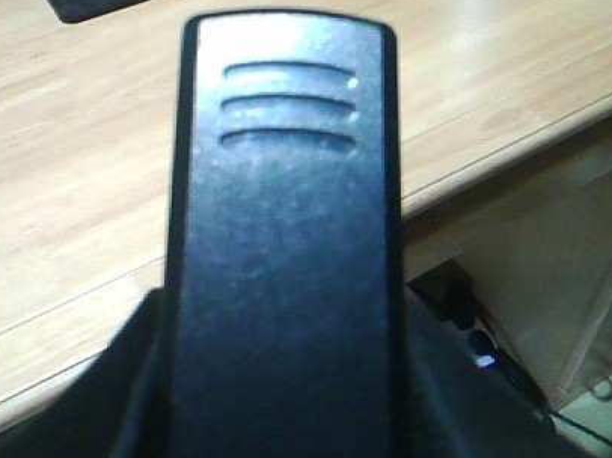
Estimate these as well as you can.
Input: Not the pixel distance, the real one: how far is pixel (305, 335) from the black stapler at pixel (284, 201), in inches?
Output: 0.7 inches
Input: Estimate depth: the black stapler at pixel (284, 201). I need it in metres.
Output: 0.099 metres
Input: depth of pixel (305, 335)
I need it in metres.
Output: 0.096 metres
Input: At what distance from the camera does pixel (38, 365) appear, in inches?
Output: 15.5 inches
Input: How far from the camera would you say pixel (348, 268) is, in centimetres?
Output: 9.8 centimetres
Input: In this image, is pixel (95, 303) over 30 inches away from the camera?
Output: No
